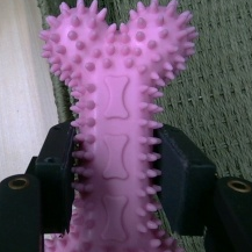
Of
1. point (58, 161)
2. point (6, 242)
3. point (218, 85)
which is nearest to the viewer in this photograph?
point (6, 242)

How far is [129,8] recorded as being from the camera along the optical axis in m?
0.282

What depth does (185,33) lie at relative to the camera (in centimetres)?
7.9

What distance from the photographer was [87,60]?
0.252 feet

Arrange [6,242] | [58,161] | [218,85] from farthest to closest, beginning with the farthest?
[218,85] > [58,161] > [6,242]

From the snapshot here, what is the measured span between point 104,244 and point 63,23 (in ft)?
0.221

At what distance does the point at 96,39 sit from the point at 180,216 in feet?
0.188

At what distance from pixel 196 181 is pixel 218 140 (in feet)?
0.667

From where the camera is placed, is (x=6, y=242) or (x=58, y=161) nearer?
(x=6, y=242)

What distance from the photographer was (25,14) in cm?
28.5

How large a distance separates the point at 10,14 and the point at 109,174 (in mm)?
291

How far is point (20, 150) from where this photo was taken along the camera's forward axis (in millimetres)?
261

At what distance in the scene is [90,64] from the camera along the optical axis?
0.075 m

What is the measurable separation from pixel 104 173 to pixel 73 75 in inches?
1.22

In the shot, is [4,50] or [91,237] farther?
[4,50]

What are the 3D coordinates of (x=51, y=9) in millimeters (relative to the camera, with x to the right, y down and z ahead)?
(-50, -78, 163)

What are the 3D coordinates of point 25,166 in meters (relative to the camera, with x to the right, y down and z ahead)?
(-0.108, 0.044, 0.258)

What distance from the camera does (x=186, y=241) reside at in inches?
9.57

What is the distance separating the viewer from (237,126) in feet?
0.860

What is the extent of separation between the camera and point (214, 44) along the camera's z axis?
0.899 feet

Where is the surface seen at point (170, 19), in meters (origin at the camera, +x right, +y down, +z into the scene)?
(0.013, -0.032, 0.079)

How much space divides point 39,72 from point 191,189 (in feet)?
0.808

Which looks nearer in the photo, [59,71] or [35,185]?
[35,185]
